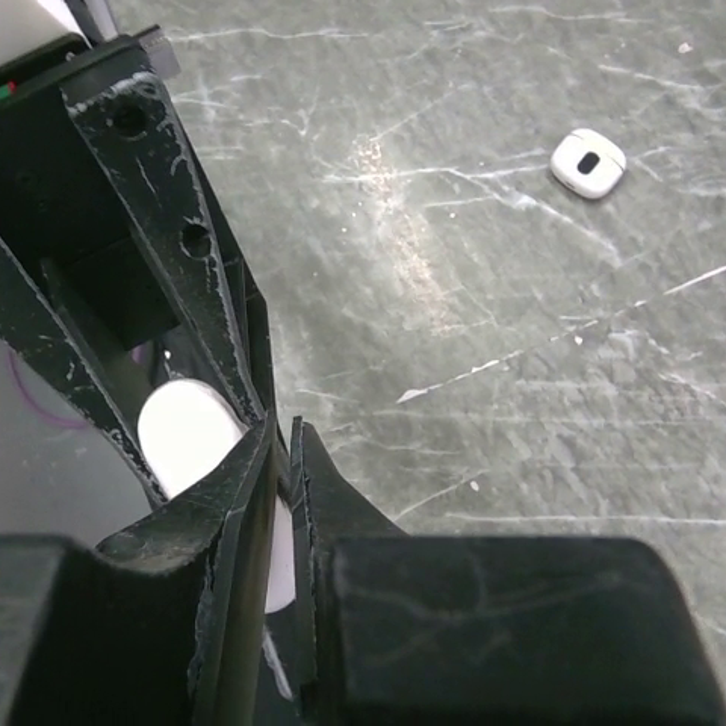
Q1. From the camera, how far is the small white case at [589, 165] (millimeters)? Tell me briefly.
A1. I'd say 461 mm.

Q2. the small white case at [589, 165], width
(in millimeters) Tell me briefly.
A2. My estimate is 51 mm.

